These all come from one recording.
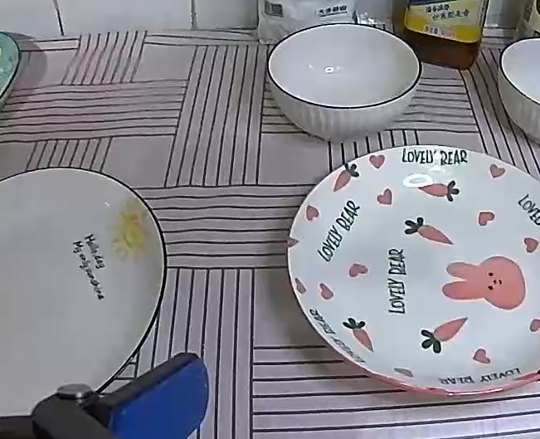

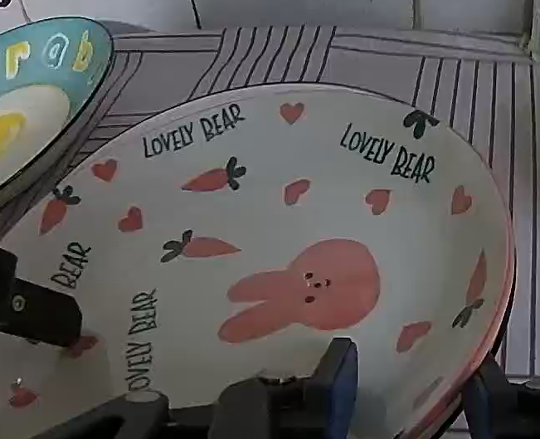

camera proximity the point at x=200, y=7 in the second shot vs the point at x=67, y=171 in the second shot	the point at x=67, y=171 in the second shot
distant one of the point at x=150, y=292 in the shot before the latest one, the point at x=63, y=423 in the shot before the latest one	the point at x=150, y=292 in the shot before the latest one
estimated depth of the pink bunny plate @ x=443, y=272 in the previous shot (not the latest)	15.4 inches
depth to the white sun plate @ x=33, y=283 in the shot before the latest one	16.2 inches
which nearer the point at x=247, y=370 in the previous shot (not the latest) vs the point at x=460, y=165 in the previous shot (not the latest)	the point at x=247, y=370 in the previous shot (not the latest)
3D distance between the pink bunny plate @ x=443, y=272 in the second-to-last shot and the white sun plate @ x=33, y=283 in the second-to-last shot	11.1 inches
